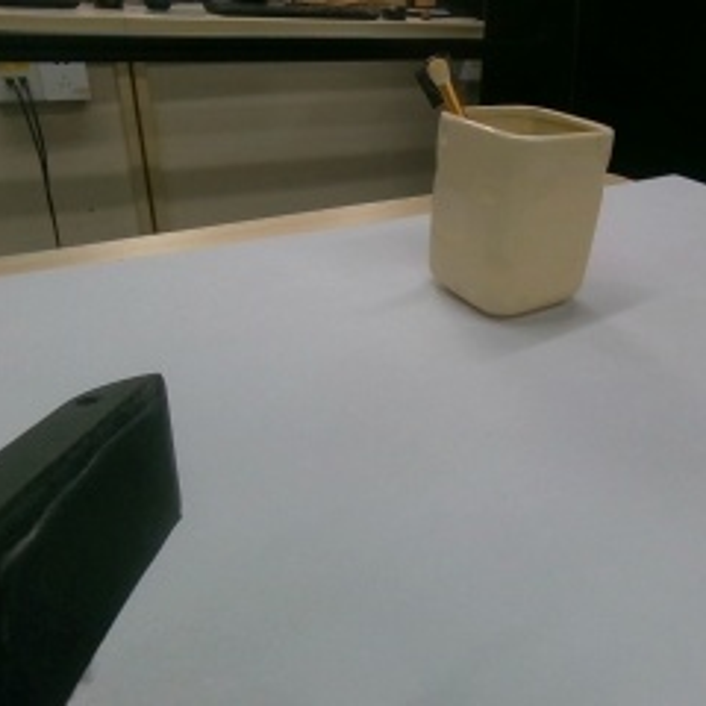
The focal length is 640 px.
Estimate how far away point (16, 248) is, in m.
1.344
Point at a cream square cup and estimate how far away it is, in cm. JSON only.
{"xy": [525, 154], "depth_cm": 33.6}
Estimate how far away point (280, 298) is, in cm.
39.7
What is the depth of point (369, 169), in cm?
179.7
